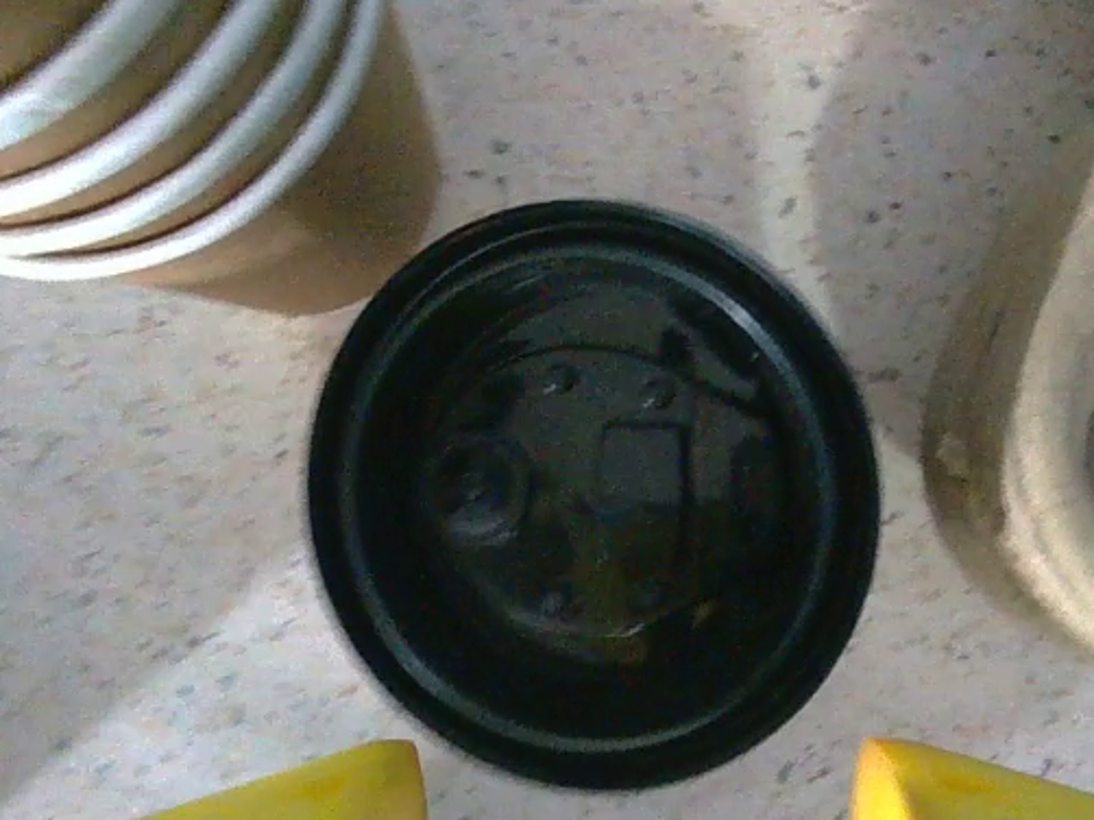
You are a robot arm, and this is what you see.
How far away does the black plastic lid near (593, 474) sit from the point where this was shot? In cm, please. Tell me briefly. Answer: The black plastic lid near (593, 474) is at a depth of 14.9 centimetres.
Quick one: is the black plastic lid near (593, 474) under 5 centimetres wide? (Y/N) Answer: N
